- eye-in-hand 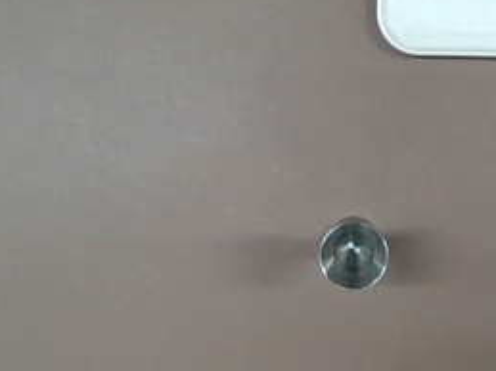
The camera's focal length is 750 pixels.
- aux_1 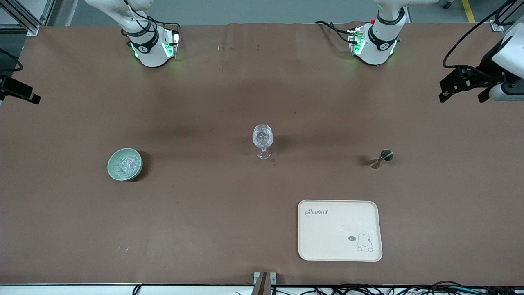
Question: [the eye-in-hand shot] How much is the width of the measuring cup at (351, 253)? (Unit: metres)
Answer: 0.060

